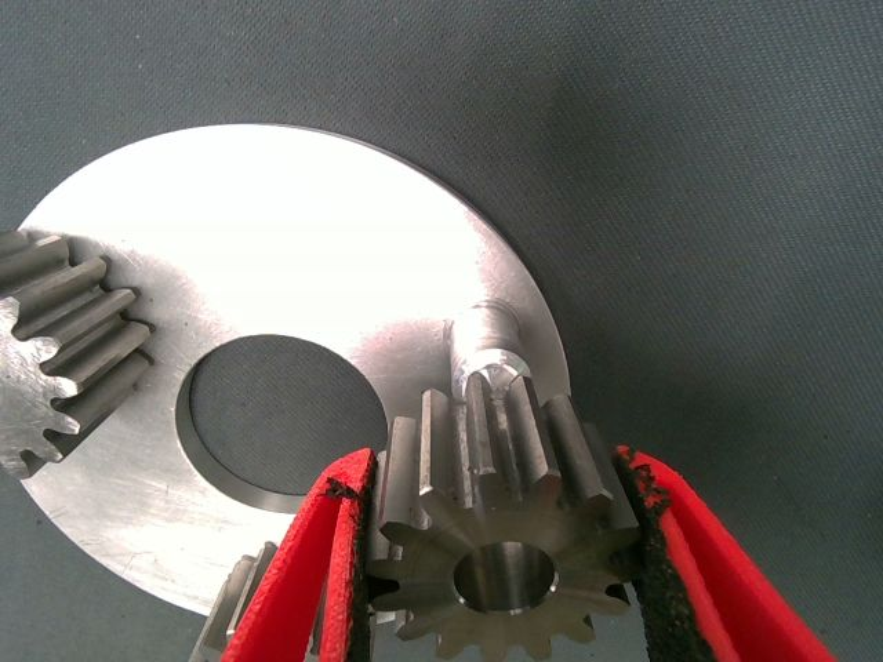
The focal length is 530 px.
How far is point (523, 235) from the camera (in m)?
0.12
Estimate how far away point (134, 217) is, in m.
0.11
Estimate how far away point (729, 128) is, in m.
0.11
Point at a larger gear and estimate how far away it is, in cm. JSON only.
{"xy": [504, 517], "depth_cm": 7.3}
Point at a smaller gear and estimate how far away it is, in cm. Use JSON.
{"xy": [72, 362], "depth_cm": 9.6}
